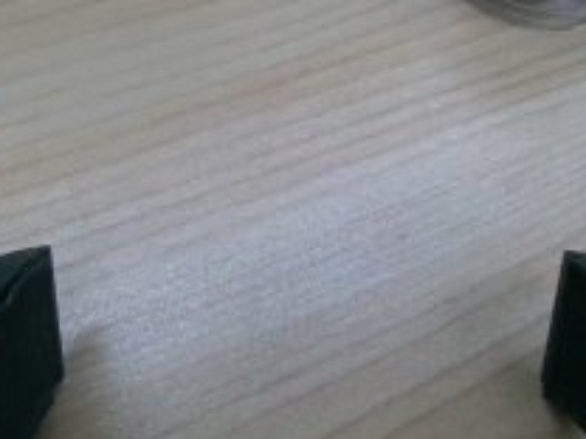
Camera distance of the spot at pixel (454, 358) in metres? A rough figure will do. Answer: 0.11
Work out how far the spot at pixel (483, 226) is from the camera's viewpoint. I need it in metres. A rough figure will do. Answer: 0.12
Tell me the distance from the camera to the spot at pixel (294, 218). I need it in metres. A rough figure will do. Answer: 0.12
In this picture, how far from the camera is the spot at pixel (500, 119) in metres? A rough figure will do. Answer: 0.13
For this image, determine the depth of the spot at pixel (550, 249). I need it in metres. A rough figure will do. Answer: 0.12
